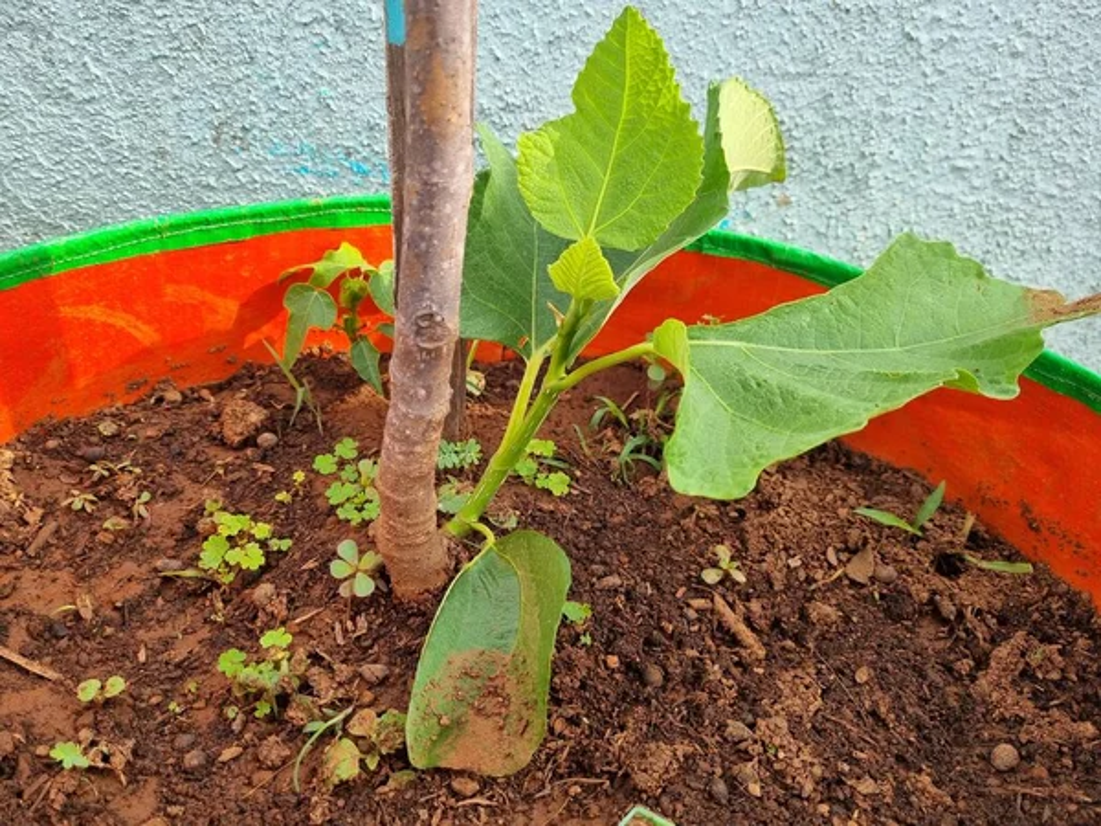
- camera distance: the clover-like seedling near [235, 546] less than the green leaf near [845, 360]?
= No.
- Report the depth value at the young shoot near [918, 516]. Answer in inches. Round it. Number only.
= 30
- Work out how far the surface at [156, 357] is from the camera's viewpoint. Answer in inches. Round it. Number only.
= 31
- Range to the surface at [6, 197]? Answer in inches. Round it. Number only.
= 38
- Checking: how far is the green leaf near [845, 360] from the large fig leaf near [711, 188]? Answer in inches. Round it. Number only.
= 4
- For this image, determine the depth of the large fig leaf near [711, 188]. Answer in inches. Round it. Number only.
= 25
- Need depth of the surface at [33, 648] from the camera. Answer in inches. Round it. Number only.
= 27
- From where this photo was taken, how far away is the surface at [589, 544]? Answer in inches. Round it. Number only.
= 29
